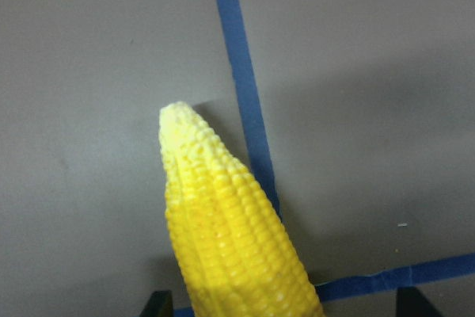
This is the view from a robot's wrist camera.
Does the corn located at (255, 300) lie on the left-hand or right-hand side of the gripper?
left
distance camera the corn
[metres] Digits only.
0.130
